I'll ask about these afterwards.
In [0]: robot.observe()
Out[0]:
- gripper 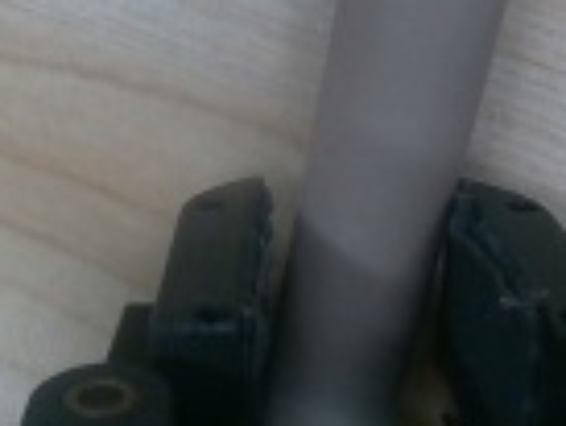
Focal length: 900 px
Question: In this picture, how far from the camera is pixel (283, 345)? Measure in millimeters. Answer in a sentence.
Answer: Along the camera's viewing axis, pixel (283, 345) is 90 mm out.

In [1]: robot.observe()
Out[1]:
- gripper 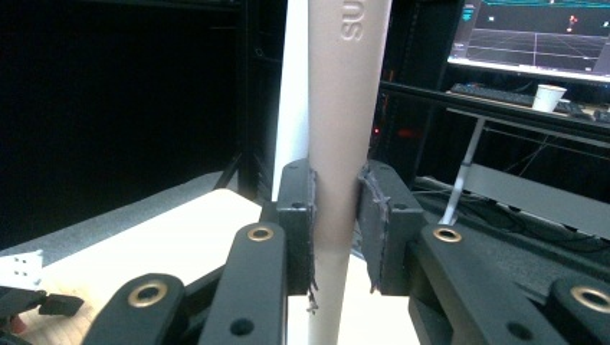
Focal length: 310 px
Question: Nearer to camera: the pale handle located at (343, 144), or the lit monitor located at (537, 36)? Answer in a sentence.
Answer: Between the pale handle located at (343, 144) and the lit monitor located at (537, 36), the one more in the foreground is the pale handle.

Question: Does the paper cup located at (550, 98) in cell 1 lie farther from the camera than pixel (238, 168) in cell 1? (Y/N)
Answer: N

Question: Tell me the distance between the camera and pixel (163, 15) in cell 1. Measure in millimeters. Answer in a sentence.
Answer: Pixel (163, 15) in cell 1 lies at roughly 1192 mm from the camera.

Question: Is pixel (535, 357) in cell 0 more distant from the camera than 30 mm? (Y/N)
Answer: Y

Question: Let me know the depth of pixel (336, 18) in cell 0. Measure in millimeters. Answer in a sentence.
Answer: In camera coordinates, pixel (336, 18) in cell 0 has a depth of 89 mm.

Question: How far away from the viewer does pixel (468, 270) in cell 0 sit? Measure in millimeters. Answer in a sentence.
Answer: Seen from the camera, pixel (468, 270) in cell 0 lies at a depth of 85 mm.

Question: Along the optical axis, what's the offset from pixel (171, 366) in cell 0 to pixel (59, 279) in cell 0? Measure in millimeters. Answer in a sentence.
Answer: From the viewpoint, pixel (59, 279) in cell 0 is farther than pixel (171, 366) in cell 0 by approximately 41 mm.

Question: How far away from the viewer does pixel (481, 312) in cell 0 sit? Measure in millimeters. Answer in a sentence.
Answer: Measured from the camera, pixel (481, 312) in cell 0 is 82 mm away.

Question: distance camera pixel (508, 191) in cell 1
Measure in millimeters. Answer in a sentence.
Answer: The camera's distance to pixel (508, 191) in cell 1 comes out to 1416 mm.

